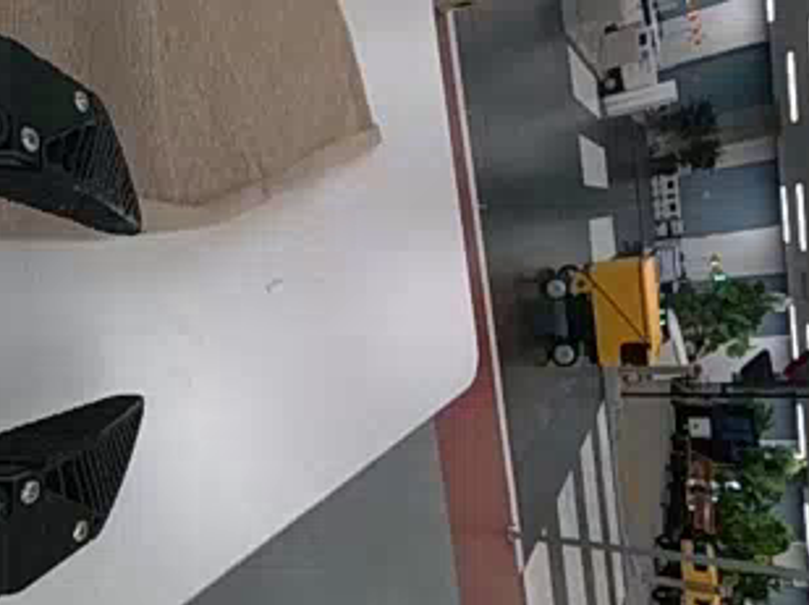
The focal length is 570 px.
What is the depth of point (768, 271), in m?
11.519
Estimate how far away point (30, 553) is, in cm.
14.4
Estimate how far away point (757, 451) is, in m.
11.047
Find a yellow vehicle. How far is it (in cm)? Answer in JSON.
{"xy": [611, 289], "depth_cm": 400.5}
